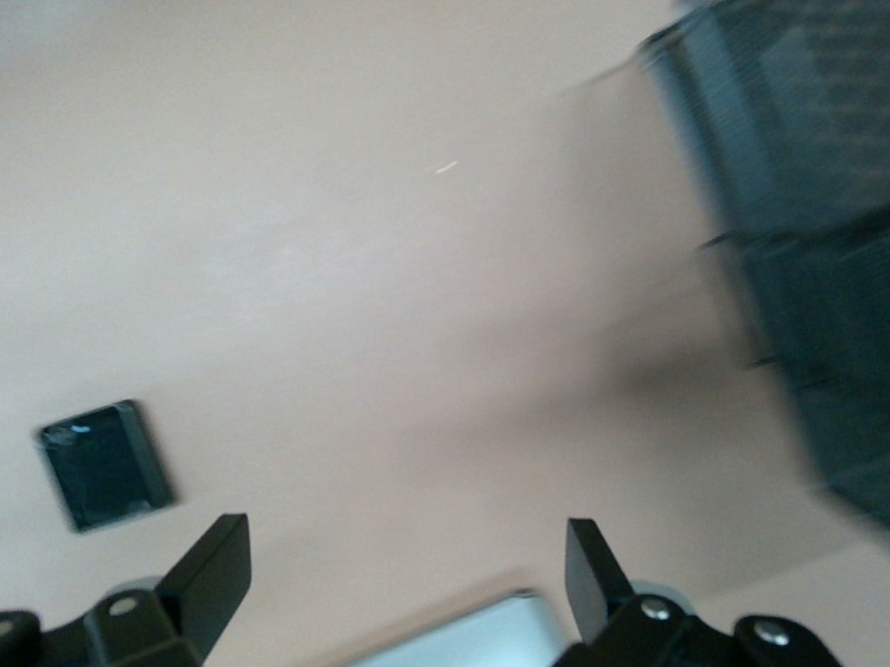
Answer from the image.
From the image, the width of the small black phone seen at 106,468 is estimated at 3.0 inches.
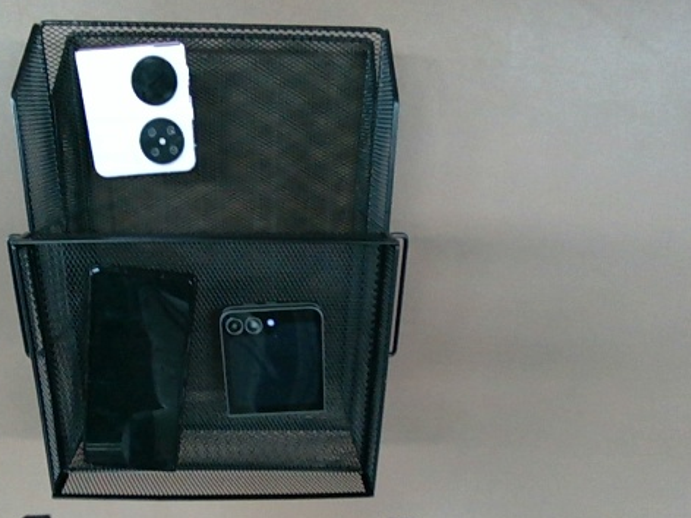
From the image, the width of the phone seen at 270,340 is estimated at 3.2 inches.
